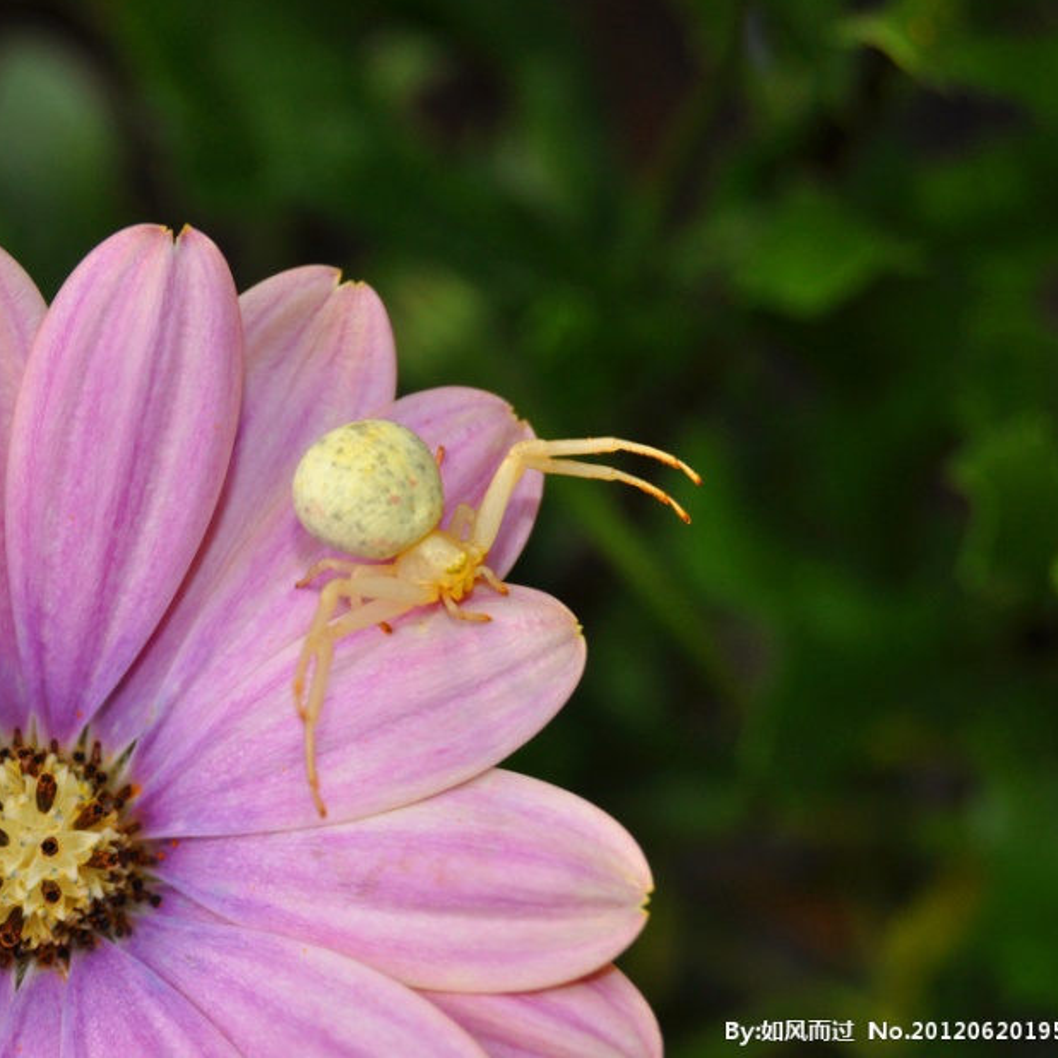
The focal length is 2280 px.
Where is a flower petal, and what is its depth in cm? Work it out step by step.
Pixel: (118, 459)
Endpoints: (53, 733), (166, 233)
Apparent span = sqrt((166 - 53)^2 + (733 - 233)^2) = 513 px
Real span: about 2.4 cm
Distance from the camera = focal length * real span / apparent span = 2280 * 2.4 / 513 = 10.7 cm
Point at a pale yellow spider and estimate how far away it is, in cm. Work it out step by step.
Pixel: (408, 536)
Endpoints: (291, 683), (641, 444)
Apparent span = sqrt((641 - 291)^2 + (683 - 444)^2) = 424 px
Real span: about 1.9 cm
Distance from the camera = focal length * real span / apparent span = 2280 * 1.9 / 424 = 10.2 cm
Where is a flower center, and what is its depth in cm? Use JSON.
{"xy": [36, 851], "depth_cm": 11.6}
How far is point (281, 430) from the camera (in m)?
0.109
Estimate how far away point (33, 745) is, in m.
0.118
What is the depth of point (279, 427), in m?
0.109
